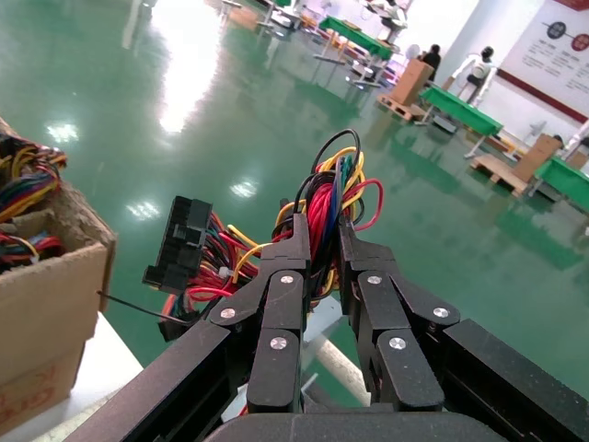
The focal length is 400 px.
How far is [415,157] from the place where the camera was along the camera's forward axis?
16.285 ft

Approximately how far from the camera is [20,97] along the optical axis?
2.254m

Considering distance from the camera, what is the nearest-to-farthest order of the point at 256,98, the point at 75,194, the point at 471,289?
the point at 75,194 < the point at 471,289 < the point at 256,98

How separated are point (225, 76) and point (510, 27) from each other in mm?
5477

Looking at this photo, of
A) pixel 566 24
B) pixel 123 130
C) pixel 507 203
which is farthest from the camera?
pixel 566 24

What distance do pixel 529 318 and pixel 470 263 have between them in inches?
23.22

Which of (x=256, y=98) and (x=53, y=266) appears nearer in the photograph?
(x=53, y=266)

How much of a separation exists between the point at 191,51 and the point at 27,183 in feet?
14.129

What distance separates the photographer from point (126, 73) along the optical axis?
123.27 inches

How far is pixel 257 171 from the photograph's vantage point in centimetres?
288.1

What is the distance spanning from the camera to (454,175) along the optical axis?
5.106 m

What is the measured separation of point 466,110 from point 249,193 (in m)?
4.435

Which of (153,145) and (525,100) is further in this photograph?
(525,100)

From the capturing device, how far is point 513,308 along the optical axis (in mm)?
3063

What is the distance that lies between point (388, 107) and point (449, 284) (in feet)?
13.568

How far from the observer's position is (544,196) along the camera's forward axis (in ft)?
20.641

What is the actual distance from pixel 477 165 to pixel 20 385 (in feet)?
20.352

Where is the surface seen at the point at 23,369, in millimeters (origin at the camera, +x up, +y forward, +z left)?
(-148, 395, 269)

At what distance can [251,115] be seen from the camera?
363.8 centimetres

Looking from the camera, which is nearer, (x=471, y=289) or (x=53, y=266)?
(x=53, y=266)

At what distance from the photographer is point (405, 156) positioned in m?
4.856

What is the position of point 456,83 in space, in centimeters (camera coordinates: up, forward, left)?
(229.6, 667.9, -270.9)

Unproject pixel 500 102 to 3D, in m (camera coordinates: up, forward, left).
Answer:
(2.136, 7.210, -3.712)
